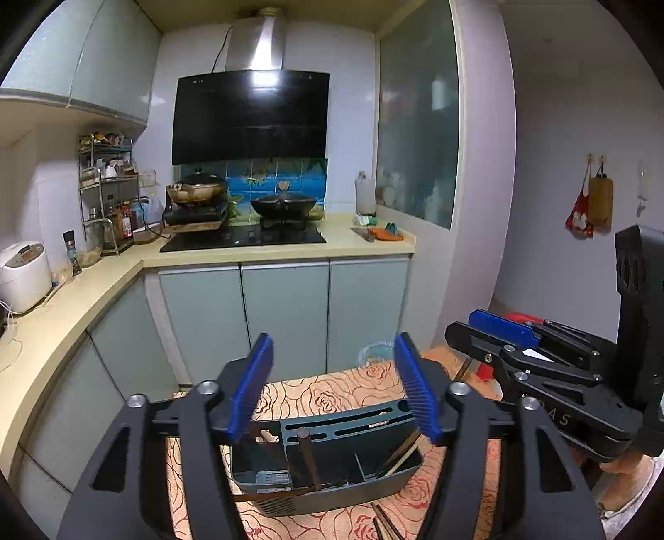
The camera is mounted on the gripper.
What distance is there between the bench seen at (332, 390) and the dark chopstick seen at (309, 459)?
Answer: Around 0.343 m.
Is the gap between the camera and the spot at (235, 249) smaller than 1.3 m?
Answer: Yes.
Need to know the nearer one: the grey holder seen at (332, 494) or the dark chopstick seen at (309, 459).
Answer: The dark chopstick.
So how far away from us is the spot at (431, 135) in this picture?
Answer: Around 0.891 m.
